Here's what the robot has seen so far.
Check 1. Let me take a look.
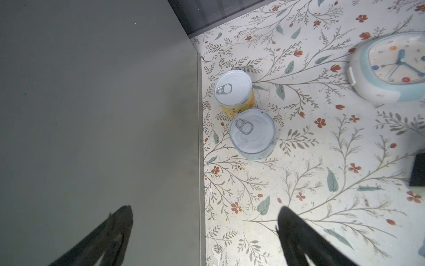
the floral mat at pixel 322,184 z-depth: 238mm
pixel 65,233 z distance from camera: 102mm
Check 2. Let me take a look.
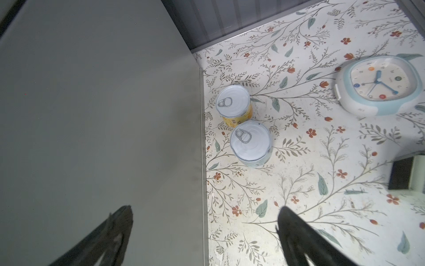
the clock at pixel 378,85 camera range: 253mm
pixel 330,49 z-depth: 334mm
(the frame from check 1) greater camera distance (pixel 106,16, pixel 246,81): pixel 246,81
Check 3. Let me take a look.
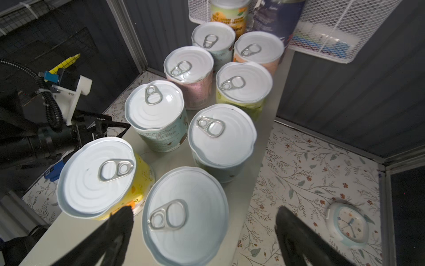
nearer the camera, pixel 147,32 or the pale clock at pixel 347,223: the pale clock at pixel 347,223
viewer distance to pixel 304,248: 71mm
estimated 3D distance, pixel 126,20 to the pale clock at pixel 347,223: 1091mm
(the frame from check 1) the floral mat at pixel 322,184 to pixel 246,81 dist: 203mm
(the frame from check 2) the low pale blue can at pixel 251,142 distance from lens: 276mm
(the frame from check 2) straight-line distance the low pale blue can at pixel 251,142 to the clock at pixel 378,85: 232mm
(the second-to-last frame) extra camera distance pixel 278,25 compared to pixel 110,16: 238mm
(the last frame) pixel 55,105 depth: 250mm
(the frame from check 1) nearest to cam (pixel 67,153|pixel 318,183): pixel 67,153
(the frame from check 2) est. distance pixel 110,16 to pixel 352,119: 410mm
